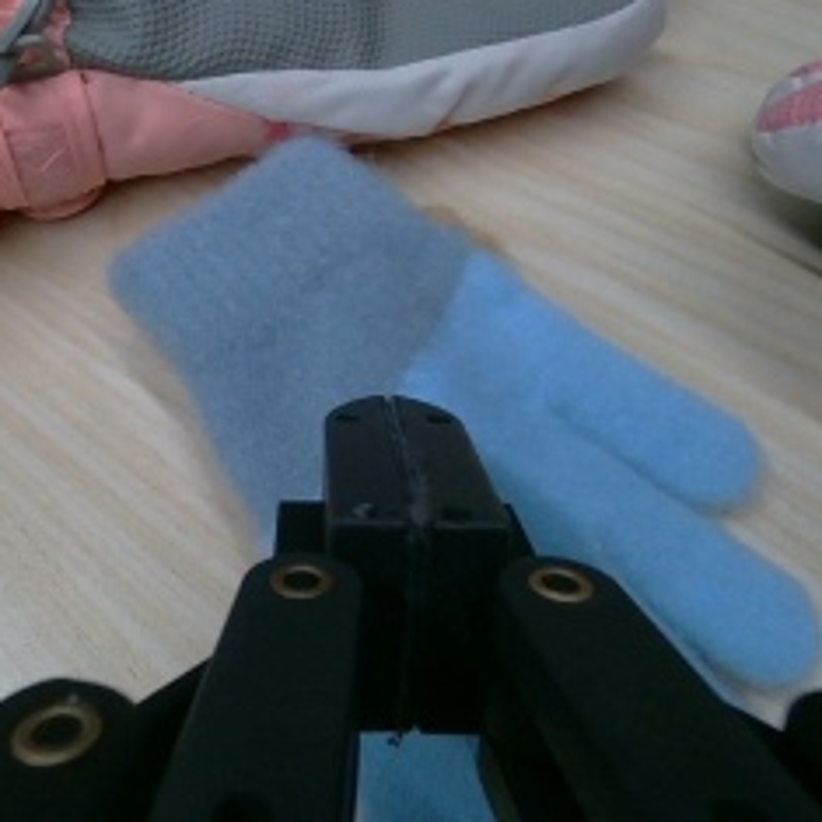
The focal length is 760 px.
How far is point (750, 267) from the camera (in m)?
0.150
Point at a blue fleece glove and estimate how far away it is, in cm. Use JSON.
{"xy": [313, 302], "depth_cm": 13.9}
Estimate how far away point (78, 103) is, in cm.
14.9
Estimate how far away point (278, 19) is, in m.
0.148
